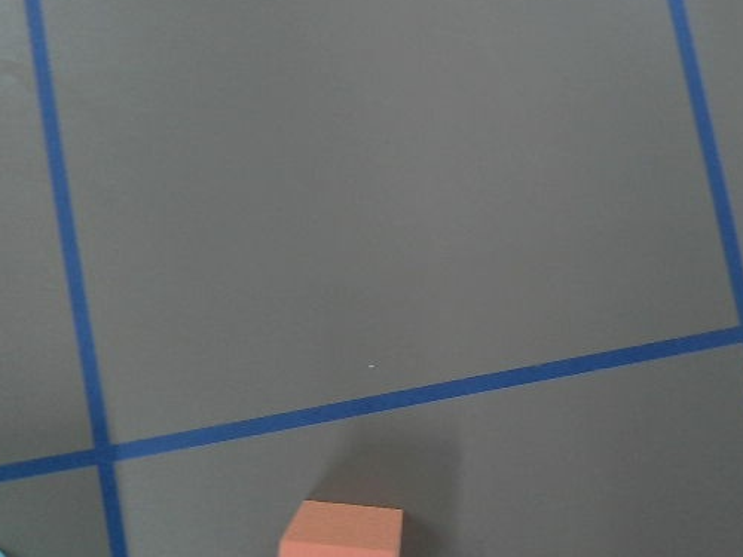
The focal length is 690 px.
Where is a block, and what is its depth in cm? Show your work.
Pixel: (327, 531)
Edges: (286, 530), (400, 530)
Apparent size = 400 - 286 = 114 px
Actual size ~ 6.2 cm
Distance = focal length * actual size / apparent size = 690 * 6.2 / 114 = 37.5 cm
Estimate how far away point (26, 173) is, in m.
0.424
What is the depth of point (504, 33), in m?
0.434
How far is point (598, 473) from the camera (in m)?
0.417
